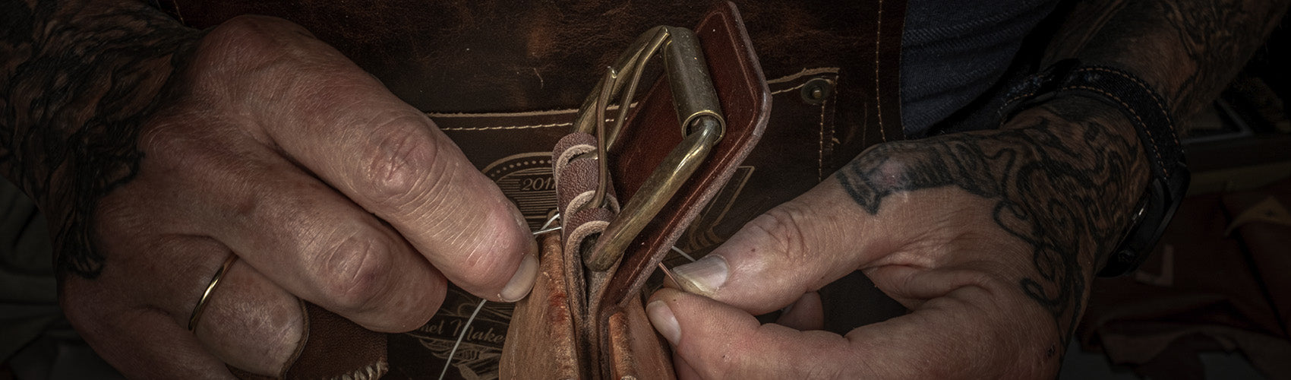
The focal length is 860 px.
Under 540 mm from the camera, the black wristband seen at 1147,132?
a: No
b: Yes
b
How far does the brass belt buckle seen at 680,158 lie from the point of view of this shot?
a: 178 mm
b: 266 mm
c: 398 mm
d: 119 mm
a
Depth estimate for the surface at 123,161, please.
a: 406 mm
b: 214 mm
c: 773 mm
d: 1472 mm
b
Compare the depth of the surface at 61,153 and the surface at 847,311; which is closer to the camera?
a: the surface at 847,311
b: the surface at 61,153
b
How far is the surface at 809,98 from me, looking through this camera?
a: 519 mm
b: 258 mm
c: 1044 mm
b
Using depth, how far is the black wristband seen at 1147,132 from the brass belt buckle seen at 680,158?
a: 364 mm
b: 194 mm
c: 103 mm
b
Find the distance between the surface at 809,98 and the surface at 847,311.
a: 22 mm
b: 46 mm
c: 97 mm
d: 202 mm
c
